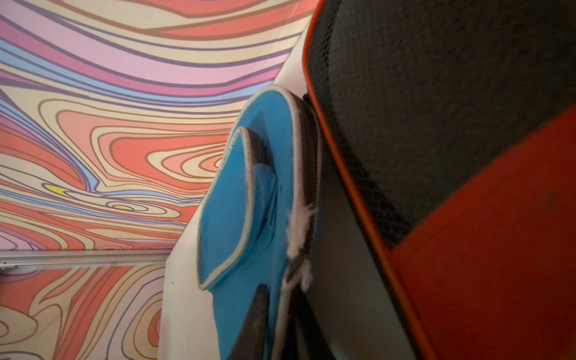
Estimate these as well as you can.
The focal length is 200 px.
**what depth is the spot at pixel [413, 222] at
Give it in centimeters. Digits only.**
6.2

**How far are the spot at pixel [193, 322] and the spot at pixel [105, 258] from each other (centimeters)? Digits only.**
43.6

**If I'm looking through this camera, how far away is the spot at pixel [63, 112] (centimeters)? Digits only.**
25.8

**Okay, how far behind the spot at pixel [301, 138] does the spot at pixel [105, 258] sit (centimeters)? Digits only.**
47.8

